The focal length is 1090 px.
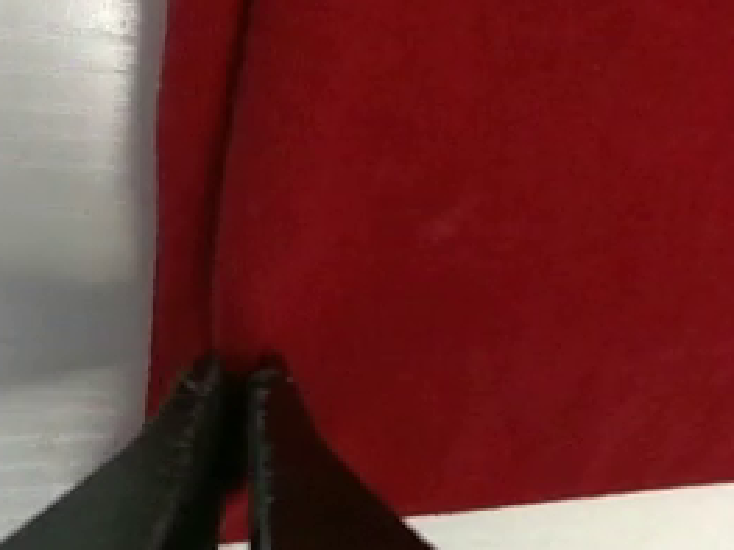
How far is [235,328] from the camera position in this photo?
154mm

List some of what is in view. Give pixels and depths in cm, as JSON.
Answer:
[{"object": "red cloth", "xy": [634, 71], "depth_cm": 16.0}]

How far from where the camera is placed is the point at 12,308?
14.3 centimetres

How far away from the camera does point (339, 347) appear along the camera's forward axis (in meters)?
0.16

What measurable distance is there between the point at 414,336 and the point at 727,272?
5.7cm

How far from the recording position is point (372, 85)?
144 millimetres

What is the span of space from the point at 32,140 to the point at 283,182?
33 mm

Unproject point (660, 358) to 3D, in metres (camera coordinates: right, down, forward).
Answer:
(0.050, 0.014, 0.192)

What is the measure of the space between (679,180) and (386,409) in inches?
2.29

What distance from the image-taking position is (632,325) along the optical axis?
186 mm

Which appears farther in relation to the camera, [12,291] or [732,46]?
[732,46]

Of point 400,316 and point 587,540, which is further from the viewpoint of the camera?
point 587,540

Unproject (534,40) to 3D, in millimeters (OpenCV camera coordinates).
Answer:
(23, -32, 151)

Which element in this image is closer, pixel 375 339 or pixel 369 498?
pixel 369 498

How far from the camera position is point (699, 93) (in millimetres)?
166

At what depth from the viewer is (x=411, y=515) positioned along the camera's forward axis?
189mm

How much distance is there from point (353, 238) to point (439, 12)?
0.03 m

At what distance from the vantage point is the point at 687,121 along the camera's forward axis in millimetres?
168
